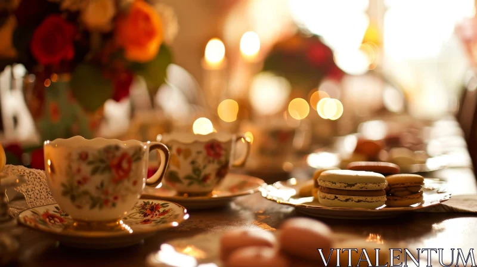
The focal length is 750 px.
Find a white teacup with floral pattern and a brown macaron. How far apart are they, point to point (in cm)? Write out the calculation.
White teacup with floral pattern: pixel (99, 175), depth ≈ 58.4 cm
Brown macaron: pixel (244, 241), depth ≈ 52.1 cm
Gap in the image plane ≈ 12.0 cm
Depth gap = 58.4 - 52.1 = 6.3 cm
Distance = √(gap in the image plane² + depth gap²) = √(12.0² + 6.3²) = 13.6 cm
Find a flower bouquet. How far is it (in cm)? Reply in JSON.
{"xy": [302, 61], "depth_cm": 166.9}
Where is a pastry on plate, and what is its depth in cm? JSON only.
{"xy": [352, 189], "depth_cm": 65.0}
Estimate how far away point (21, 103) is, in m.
0.876
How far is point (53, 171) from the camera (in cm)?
59.1
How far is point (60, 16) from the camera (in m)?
0.854
